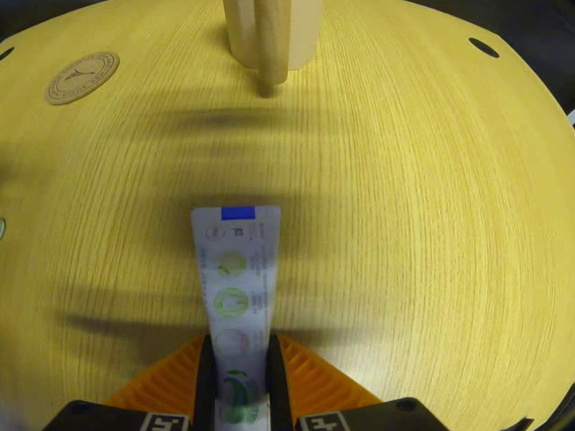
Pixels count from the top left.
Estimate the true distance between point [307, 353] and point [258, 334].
roughly 2.9 centimetres
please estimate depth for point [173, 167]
Close to 17.7 centimetres.
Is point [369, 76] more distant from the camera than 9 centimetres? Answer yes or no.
Yes
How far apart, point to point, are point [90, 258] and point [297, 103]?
They're about 19.6 centimetres apart.
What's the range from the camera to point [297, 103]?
Roughly 20.4 centimetres from the viewpoint.
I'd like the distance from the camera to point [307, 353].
Estimated at 12.2 centimetres.
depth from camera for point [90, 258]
14.9 centimetres or so.
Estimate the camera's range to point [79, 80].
20.6 centimetres.
